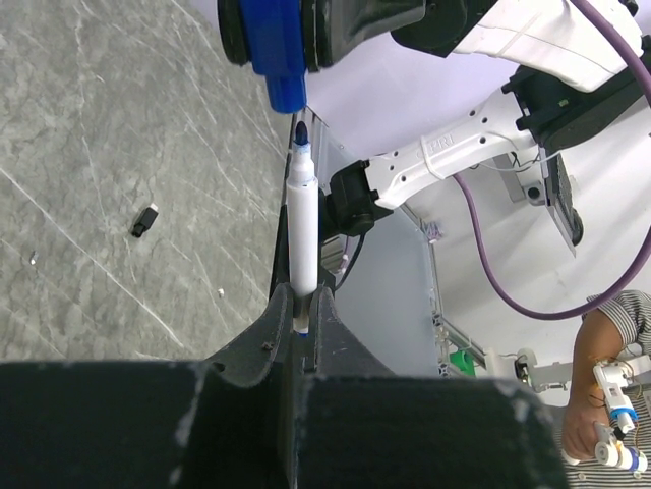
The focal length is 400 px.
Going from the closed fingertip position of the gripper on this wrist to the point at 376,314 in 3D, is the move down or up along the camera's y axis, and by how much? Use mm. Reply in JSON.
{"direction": "down", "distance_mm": 105}

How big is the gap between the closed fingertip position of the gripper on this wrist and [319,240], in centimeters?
46.1

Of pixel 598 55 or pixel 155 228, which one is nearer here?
pixel 598 55

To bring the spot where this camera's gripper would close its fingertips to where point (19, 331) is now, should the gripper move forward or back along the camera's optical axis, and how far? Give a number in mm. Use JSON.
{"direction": "forward", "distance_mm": 142}

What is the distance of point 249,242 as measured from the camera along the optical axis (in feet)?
1.72

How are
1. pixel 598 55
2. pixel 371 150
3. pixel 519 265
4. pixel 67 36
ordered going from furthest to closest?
1. pixel 519 265
2. pixel 371 150
3. pixel 67 36
4. pixel 598 55

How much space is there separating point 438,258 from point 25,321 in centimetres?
116.9

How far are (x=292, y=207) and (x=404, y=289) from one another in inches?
30.63

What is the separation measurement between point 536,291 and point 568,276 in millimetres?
124

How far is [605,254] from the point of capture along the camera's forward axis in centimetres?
129.1

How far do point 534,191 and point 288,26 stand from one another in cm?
89.2

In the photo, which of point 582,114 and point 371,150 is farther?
point 371,150

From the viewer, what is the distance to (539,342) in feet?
5.57

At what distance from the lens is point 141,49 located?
48.6 cm

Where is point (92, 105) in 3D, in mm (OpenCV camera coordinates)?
(-238, -145, 404)

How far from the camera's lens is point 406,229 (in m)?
1.00

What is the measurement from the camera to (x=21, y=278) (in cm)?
30.3

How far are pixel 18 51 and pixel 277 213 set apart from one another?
339 millimetres

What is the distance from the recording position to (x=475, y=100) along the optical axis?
760 mm

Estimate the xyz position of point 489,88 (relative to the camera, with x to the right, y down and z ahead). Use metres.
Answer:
(0.309, -0.296, 0.736)

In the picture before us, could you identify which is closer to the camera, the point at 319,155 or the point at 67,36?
the point at 67,36

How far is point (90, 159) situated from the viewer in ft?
1.25

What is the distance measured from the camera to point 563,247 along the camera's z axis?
1272 mm

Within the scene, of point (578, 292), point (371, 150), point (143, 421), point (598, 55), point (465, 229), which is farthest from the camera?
point (578, 292)

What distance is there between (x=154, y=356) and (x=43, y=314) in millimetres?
99

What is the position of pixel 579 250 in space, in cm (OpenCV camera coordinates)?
(82.9, 1.0, 128.2)

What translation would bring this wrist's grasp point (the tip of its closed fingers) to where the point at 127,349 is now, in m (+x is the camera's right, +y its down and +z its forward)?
(-0.168, 0.073, 0.200)
